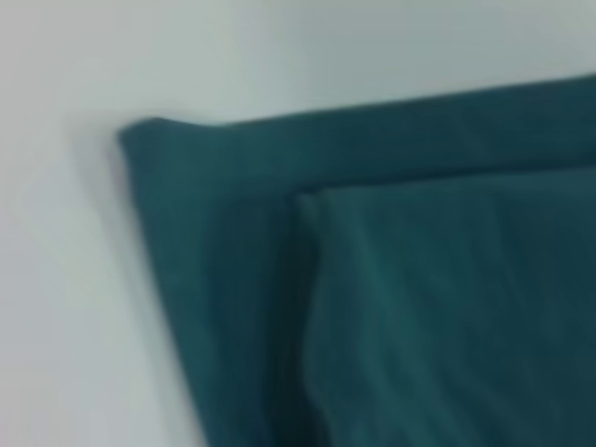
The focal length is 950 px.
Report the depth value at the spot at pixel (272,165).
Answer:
That's 10.1in.
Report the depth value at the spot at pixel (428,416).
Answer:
That's 8.9in.
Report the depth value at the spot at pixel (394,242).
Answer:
That's 9.5in.
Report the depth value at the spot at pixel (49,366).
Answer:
That's 8.6in.
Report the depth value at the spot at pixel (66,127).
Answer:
That's 9.7in.
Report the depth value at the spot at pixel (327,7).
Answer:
That's 11.4in.
